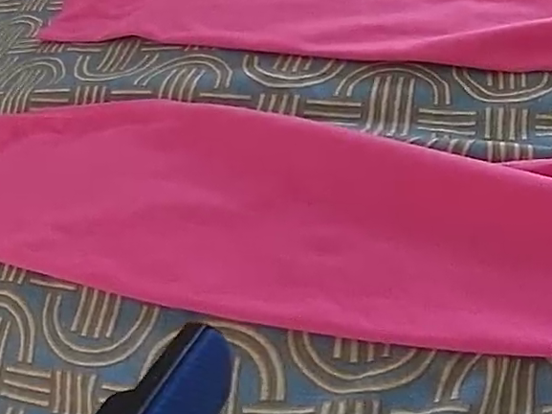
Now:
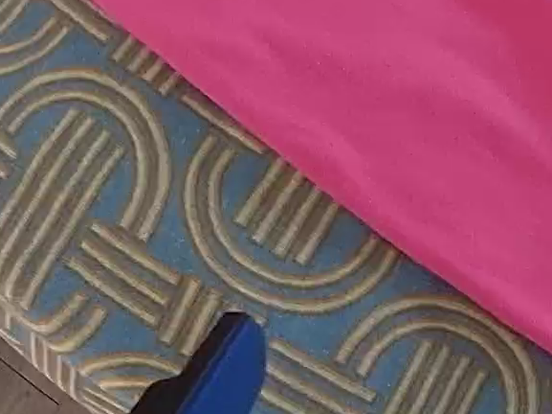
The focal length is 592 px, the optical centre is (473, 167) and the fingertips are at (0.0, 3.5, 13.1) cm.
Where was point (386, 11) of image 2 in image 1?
[118, 178]
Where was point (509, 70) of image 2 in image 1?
[204, 172]
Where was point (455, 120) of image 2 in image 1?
[172, 217]
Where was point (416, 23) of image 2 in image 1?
[137, 175]
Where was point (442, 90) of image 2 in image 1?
[160, 205]
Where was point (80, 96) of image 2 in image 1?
out of view
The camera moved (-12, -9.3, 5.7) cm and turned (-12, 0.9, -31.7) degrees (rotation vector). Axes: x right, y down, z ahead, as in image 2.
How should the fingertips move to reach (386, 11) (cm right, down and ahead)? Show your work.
Same point in image 1: (118, 178)
Lens distortion: too large to triangulate
Depth by eye ≈ 19.1 cm
Right of the camera ≈ -2.9 cm
Down from the camera ≈ -5.2 cm
Offset = (right, down, depth) - fingertips = (-2.9, -5.2, 19.1) - (0.0, 3.5, 13.1) = (-2.9, -8.7, 6.0) cm
Between the fingers? no
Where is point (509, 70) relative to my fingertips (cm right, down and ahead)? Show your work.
Same point in image 1: (204, 172)
Lens distortion: too large to triangulate
Depth by eye ≈ 19.8 cm
Right of the camera = (x - centre x) · depth / focal length = (509 - 473) · 19.8 / 592 = 1.2 cm
Down from the camera = (y - centre y) · depth / focal length = (70 - 167) · 19.8 / 592 = -3.2 cm
Offset = (right, down, depth) - fingertips = (1.2, -3.2, 19.8) - (0.0, 3.5, 13.1) = (1.2, -6.7, 6.7) cm
Between the fingers? no
